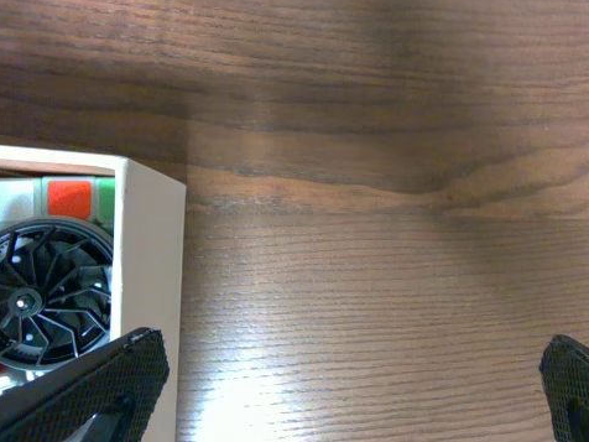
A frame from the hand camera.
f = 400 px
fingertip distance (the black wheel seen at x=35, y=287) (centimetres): 10.7
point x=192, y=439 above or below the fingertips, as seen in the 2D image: below
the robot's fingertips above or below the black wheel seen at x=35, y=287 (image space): below
